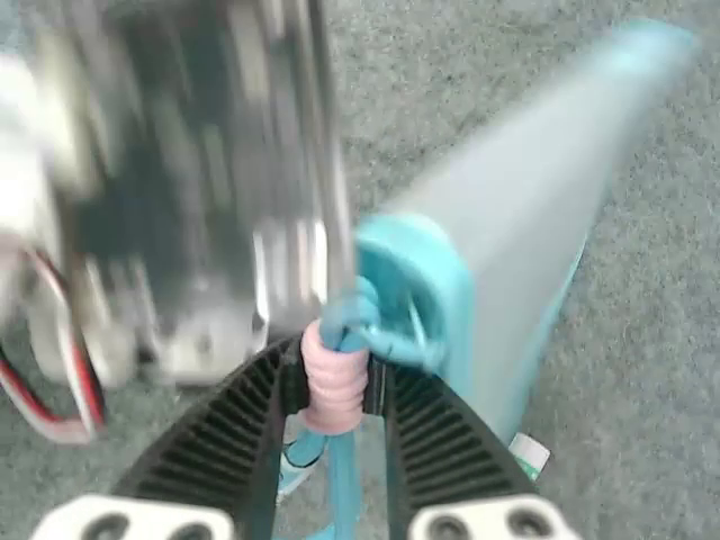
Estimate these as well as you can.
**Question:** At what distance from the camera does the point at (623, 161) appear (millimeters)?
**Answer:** 322

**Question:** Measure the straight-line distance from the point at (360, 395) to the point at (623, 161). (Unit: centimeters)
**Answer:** 27.6

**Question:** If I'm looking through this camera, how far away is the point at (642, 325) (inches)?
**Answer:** 12.2

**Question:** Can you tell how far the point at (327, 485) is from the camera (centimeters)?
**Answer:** 25.8

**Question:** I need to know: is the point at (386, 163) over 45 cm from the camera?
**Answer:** No

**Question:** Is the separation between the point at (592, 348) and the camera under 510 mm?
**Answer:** Yes

